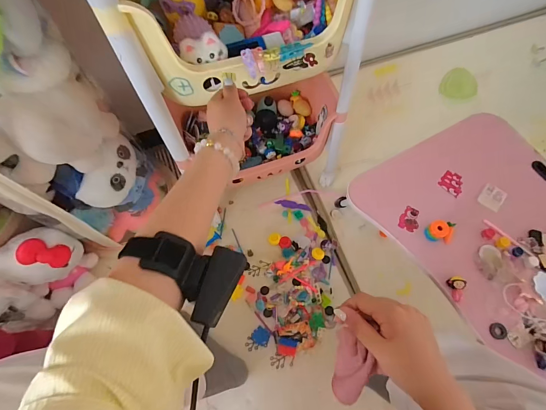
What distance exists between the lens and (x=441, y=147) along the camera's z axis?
1.977 feet

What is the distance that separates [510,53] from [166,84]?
122.5 centimetres

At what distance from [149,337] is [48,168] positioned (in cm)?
44.4

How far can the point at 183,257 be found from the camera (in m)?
0.278

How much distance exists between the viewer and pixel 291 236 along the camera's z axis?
80.6 centimetres

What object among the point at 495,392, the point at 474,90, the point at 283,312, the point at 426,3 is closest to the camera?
the point at 495,392

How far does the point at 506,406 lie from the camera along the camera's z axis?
31.4 cm

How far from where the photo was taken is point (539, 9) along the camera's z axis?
3.583ft

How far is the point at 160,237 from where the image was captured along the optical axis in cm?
27.9

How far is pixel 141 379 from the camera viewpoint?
0.202 m

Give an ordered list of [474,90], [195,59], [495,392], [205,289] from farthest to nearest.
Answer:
[474,90], [195,59], [495,392], [205,289]

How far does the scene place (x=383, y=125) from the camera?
1.039 meters

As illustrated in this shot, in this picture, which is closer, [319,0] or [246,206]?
[319,0]

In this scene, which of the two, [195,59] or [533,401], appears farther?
[195,59]

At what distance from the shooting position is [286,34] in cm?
50.5

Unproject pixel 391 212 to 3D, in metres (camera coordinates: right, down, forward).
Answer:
(0.219, 0.014, 0.557)

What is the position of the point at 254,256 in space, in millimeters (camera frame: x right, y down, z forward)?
(-46, 131, 800)

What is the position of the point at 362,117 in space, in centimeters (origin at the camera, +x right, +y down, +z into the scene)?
(29.4, -28.6, 99.7)

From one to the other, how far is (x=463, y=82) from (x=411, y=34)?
267mm

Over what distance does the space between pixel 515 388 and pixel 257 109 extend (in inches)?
29.48

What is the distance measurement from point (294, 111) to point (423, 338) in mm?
659

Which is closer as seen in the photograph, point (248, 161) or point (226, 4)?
point (226, 4)

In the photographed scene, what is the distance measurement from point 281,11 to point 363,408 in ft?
2.525
